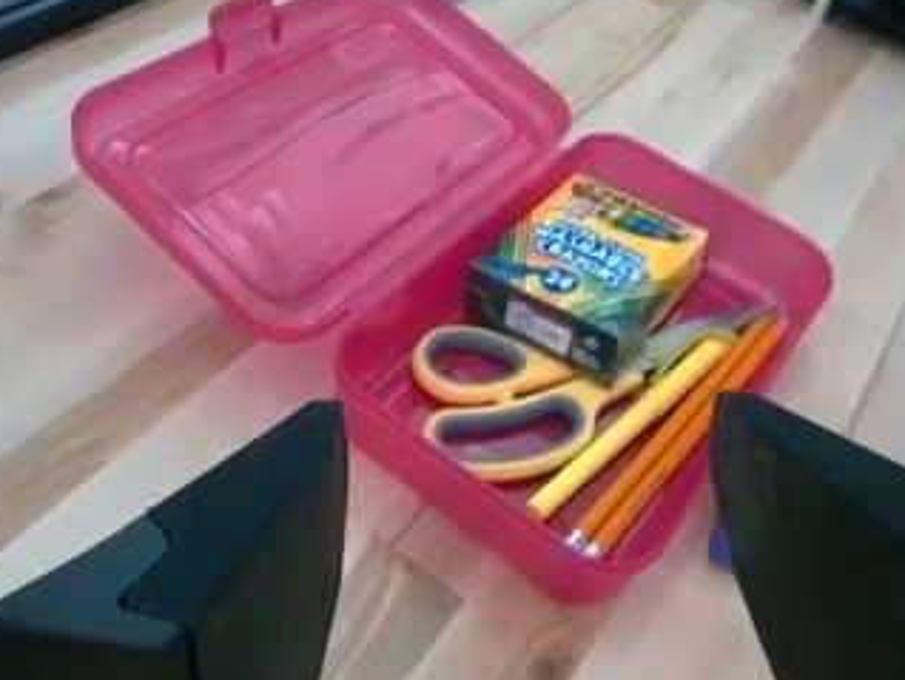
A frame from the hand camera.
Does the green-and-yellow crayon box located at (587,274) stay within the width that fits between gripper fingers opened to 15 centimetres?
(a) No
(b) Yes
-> b
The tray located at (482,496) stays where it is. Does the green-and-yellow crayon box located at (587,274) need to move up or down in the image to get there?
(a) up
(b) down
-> b
